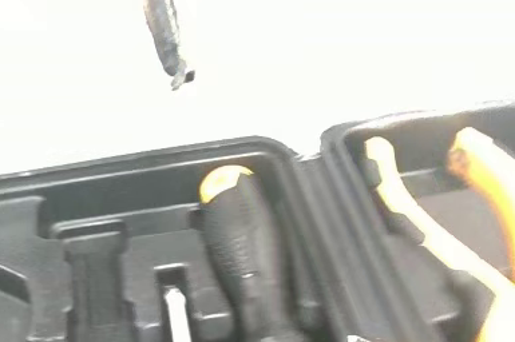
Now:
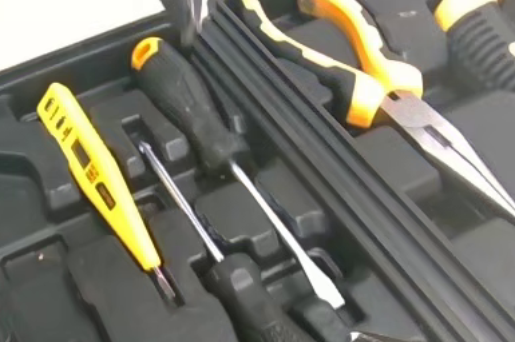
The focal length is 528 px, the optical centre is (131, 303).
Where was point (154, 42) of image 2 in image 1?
[235, 172]
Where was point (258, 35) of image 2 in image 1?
[374, 197]
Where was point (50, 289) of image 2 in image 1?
out of view
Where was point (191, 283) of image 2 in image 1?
out of view
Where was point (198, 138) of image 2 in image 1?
[248, 320]
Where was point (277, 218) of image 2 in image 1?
out of view
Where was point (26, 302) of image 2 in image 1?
out of view
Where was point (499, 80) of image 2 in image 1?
out of view
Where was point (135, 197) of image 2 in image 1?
out of view
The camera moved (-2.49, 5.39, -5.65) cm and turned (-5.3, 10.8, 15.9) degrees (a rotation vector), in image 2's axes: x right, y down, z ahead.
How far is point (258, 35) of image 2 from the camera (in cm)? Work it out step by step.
Match in image 1: (374, 197)
Lens distortion: small
With the camera's turn undone = (374, 197) rotated by (5.3, -10.8, -15.9) degrees = (225, 106)
Disparity in y = 106 - 35 = 71 px
Pixels from centre = 106 - 303 = -197 px
Depth = (focal length · move down - pixels from centre · move ahead) / disparity = (528 · 5.39 - (-197) · (-5.65)) / 71 = (2845.92 - 1113.05) / 71 = 1732.87 / 71 = 24.4 cm
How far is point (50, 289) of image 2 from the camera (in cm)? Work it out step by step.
Match in image 1: out of view, so can't triangulate
Estimated depth ≈ 19.5 cm
